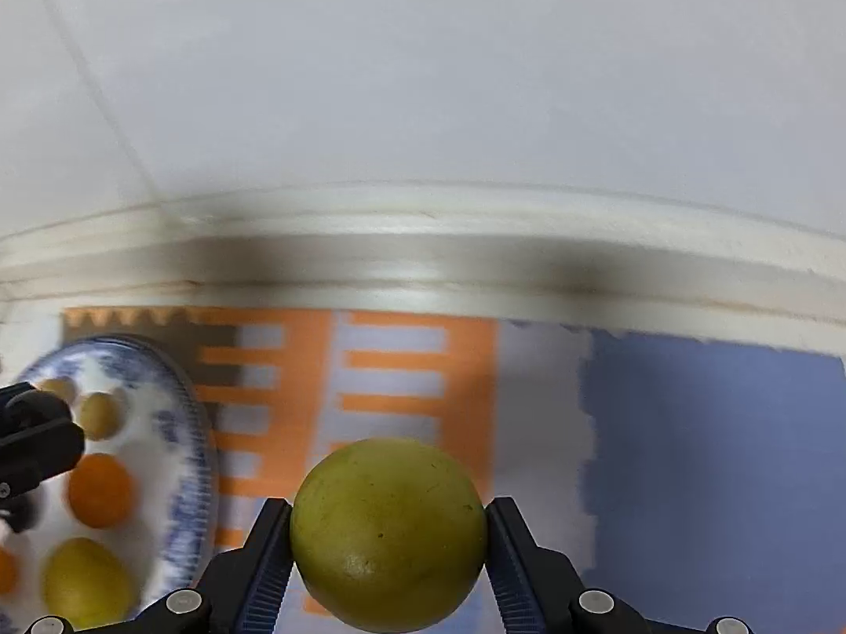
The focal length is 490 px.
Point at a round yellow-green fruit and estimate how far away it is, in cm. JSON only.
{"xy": [390, 534], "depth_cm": 9.6}
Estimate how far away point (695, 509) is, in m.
0.192
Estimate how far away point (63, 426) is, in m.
0.136
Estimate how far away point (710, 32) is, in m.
0.120
